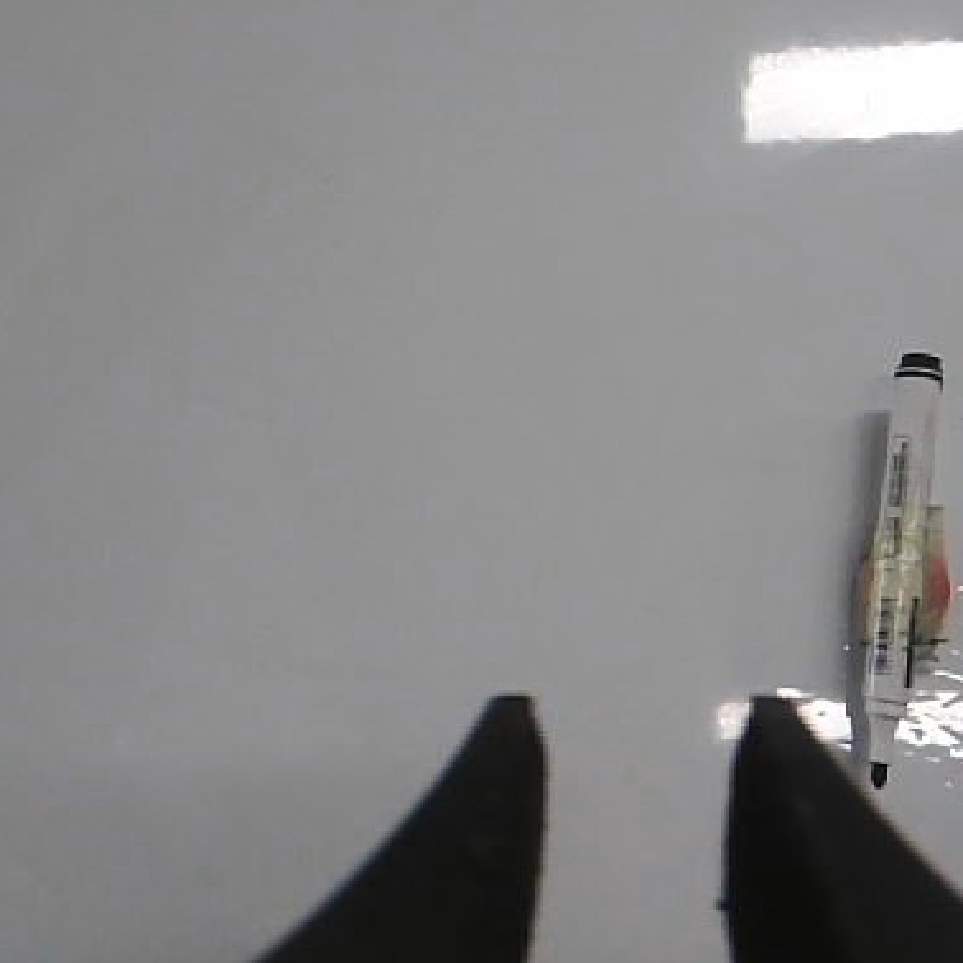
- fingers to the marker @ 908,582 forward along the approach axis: 25.3 cm
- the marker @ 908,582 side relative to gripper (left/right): right
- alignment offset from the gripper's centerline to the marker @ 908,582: 8.7 cm right, then 11.1 cm down
